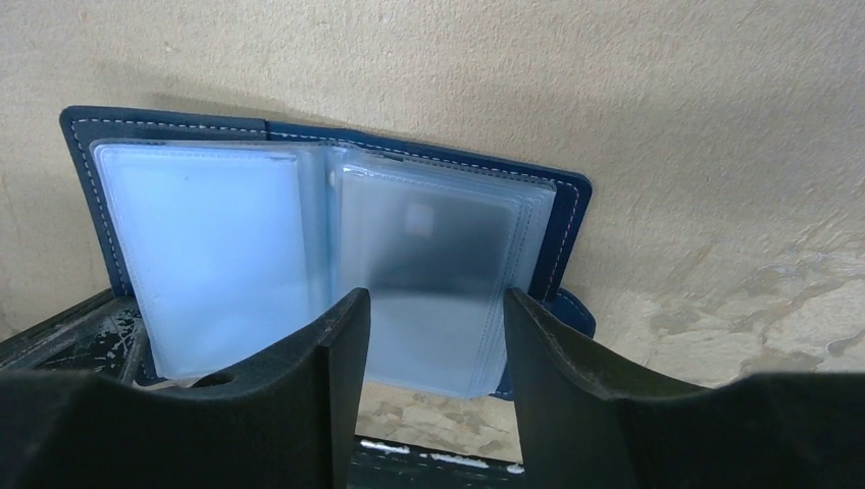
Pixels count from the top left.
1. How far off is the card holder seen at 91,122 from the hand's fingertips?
114 millimetres
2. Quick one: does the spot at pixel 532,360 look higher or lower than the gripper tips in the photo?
lower
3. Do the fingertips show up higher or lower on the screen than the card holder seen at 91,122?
lower
